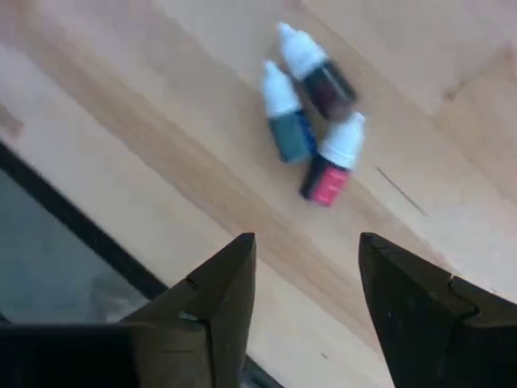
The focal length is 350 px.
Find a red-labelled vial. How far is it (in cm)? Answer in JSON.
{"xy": [334, 162], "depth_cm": 16.6}
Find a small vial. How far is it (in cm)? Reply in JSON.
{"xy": [327, 87], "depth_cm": 15.7}
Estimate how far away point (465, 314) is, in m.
0.062
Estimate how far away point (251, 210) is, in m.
0.203
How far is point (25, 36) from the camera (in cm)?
20.6
